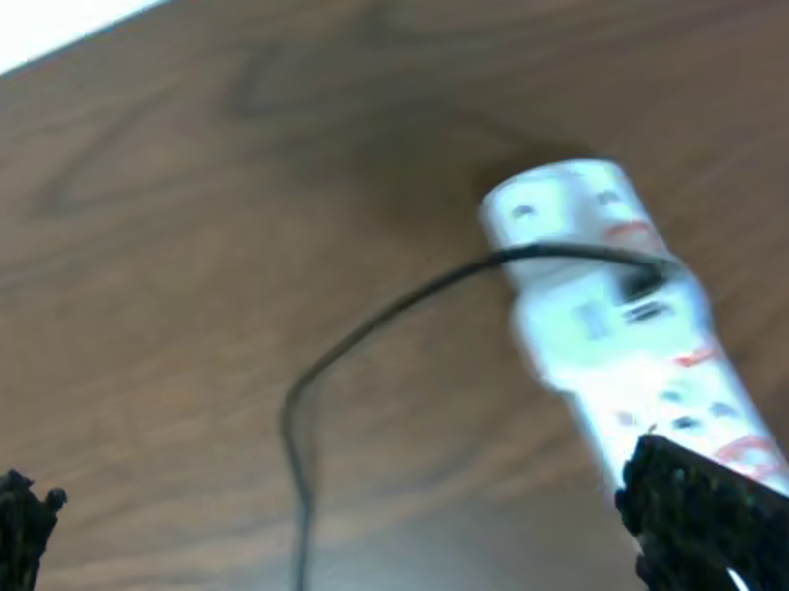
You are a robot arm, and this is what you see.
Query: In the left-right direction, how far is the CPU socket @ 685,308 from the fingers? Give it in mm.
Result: CPU socket not visible
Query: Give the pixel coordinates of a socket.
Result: 604,318
